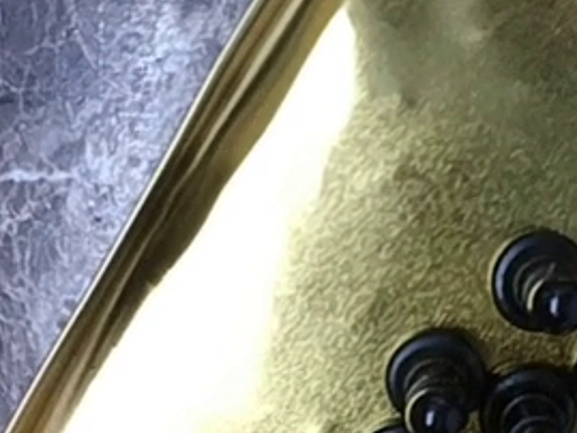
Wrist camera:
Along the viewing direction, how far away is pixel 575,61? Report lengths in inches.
The camera is 4.3 inches from pixel 575,61.
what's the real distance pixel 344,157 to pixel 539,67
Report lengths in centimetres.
Around 3.5 centimetres, point to point.
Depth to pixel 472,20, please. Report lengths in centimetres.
Estimated at 11.3 centimetres.
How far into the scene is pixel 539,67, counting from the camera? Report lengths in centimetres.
11.1 centimetres or so.
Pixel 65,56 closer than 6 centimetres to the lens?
No
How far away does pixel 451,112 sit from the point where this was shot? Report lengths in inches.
That's 4.5 inches.
